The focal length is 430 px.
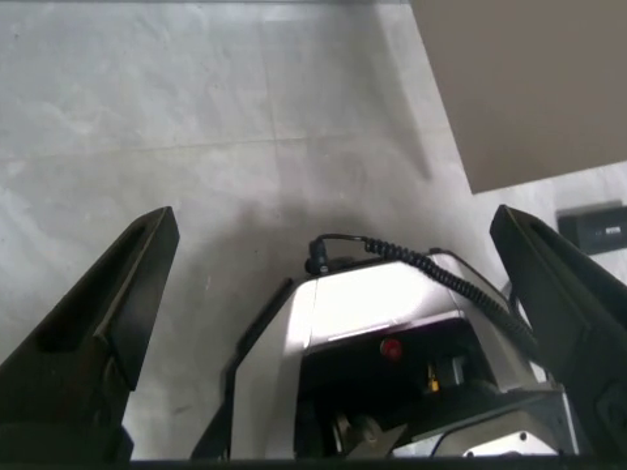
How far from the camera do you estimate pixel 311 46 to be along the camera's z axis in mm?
799

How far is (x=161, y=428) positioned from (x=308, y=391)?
1.174ft

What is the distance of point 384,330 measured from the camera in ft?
1.92

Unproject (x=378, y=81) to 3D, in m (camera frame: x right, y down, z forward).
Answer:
(0.126, -0.300, 0.841)

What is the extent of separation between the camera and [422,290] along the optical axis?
0.60 m

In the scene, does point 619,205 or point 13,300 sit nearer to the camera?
point 13,300

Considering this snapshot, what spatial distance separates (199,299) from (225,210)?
0.17 m

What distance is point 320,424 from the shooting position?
55.8 cm

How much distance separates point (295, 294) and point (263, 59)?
0.46 metres

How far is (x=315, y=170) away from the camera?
822 millimetres

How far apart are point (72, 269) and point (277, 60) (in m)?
0.51

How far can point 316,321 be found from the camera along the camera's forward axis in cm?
55.6

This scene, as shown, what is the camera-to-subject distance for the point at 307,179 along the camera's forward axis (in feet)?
2.69

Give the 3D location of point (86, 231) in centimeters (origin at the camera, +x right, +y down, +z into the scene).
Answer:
(-38.2, -0.6, 71.2)

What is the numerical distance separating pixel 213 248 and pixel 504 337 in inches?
19.78

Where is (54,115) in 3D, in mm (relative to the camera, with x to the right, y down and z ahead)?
(-426, -197, 693)

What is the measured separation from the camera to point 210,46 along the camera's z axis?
74.6 centimetres

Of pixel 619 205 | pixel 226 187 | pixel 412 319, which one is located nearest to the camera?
pixel 412 319

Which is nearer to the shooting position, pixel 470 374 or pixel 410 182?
pixel 470 374

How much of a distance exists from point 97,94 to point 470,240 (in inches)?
30.43

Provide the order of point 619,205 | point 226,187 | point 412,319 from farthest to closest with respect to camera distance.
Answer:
point 619,205, point 226,187, point 412,319

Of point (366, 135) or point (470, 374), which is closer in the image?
point (470, 374)

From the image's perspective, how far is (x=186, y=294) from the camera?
76.2 cm
